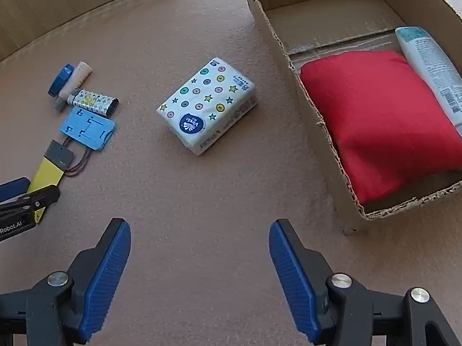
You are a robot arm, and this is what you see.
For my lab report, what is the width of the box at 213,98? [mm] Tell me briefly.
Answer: Something like 76 mm.
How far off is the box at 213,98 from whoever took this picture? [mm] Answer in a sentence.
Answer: The camera is 231 mm from the box at 213,98.
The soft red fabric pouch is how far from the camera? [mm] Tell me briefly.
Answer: Roughly 138 mm from the viewpoint.
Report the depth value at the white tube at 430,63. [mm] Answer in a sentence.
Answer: I'd estimate 169 mm.
